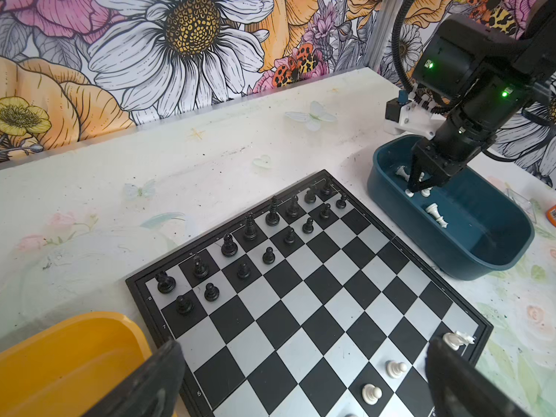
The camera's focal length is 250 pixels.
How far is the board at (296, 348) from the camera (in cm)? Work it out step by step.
True size ~ 32.8 cm
Edge pixels: (187, 408), (436, 273)
Apparent size = sqrt((436 - 187)**2 + (408 - 273)**2) = 283 px
Distance from the camera = focal length * true size / apparent size = 250 * 32.8 / 283 = 29.0 cm
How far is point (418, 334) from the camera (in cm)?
29.9
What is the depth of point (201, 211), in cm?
37.3
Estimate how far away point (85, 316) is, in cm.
21.1
